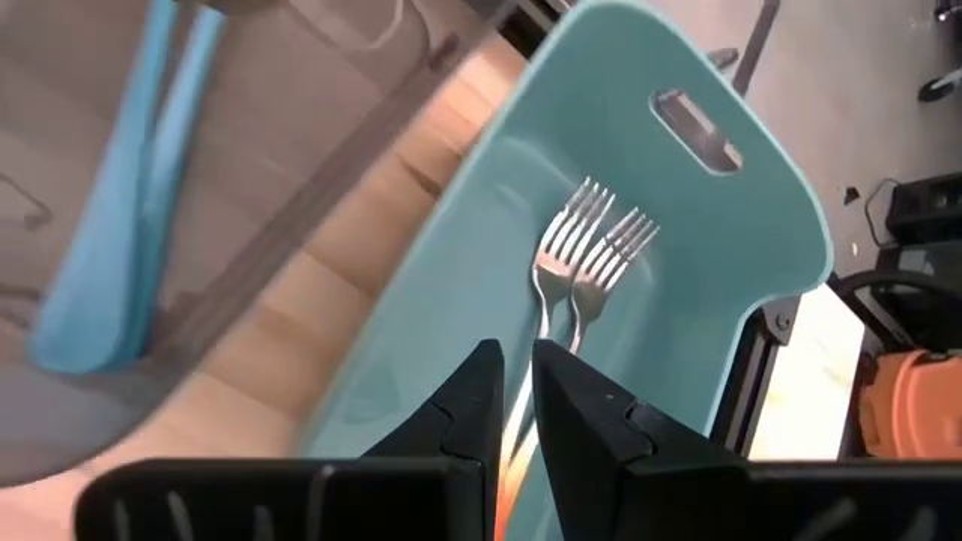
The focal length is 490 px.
### From fingertips to the utensil at pixel (x=617, y=250), what's the distance? Reply in plain English.
13.7 cm from the fingertips.

### What is the lateral distance, with direction, from the gripper tips to the teal bin at pixel (x=737, y=254)? Reply in plain English.
Something like 9.9 cm to the right.

### Distance from the jaw tips to the teal bin at pixel (x=737, y=254) along the approach axis? Reply in plain English.
Looks like 9.9 cm.

